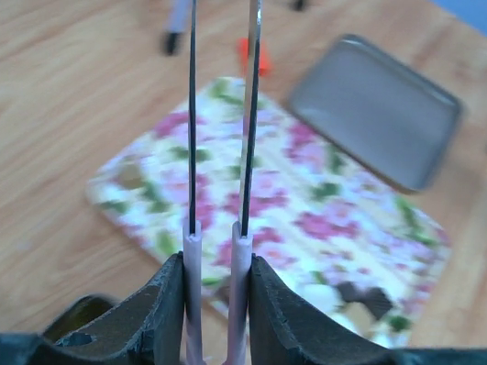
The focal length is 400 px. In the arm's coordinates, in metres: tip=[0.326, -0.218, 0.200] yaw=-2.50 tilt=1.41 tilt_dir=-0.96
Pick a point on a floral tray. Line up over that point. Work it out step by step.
Floral tray: pixel (355, 249)
Going straight down, the gripper lands at: (217, 262)
Error right in the picture ≈ 0.162 m
Error up in the picture ≈ 0.102 m
Picture right, in the arm's axes = (cos(yaw), sin(yaw)) = (cos(-2.50), sin(-2.50)) = (-0.801, -0.598)
Picture up, in the arm's axes = (-sin(yaw), cos(yaw)) = (0.598, -0.801)
Move = error right × picture right + error up × picture up = 0.162 × (-0.801, -0.598) + 0.102 × (0.598, -0.801) = (-0.069, -0.179) m
Goal = tip + move = (0.326, -0.218) + (-0.069, -0.179) = (0.257, -0.397) m
Length of the move = √((-0.069)² + (-0.179)²) = 0.192 m
Lined up before moving (within 0.02 m)? 0.192 ≥ 0.02, so no
